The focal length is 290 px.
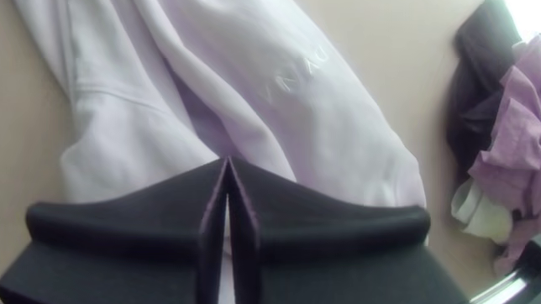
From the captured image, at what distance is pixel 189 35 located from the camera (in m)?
0.142

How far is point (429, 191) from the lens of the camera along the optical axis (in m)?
0.234

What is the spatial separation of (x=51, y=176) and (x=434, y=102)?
31.8 centimetres

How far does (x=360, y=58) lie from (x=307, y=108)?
0.088 metres

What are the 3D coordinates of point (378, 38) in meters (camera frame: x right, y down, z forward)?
(0.093, -0.089, 0.215)

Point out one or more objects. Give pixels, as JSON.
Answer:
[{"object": "cloth", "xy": [119, 127]}]

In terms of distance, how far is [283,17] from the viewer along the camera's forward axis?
0.149 meters

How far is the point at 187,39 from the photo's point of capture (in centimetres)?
14.3

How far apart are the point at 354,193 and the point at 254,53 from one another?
102 mm

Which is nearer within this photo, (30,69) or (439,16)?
(30,69)

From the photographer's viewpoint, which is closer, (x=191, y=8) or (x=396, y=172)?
(x=191, y=8)

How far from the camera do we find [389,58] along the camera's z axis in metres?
0.218

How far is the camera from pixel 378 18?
0.215 metres

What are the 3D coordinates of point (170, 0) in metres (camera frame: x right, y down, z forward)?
(-0.055, -0.084, 0.138)

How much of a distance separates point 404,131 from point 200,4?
185 mm

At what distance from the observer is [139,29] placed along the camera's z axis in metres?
0.141

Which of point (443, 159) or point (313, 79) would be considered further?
point (443, 159)

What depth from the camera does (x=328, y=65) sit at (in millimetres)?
165
